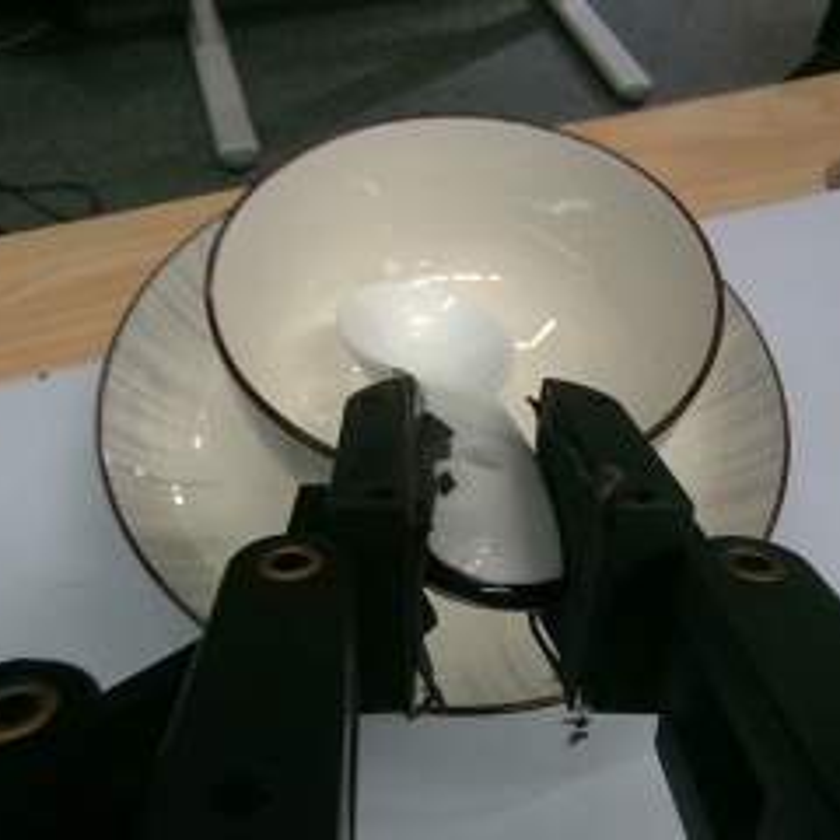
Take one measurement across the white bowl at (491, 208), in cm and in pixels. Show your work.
Actual size ≈ 11.2 cm
Opposite edges: (207, 297), (713, 264)
Size in the image = √((713 - 207)² + (297 - 264)²) = 507 px
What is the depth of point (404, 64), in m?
1.511
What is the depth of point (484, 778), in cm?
17.4
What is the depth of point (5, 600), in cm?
19.8
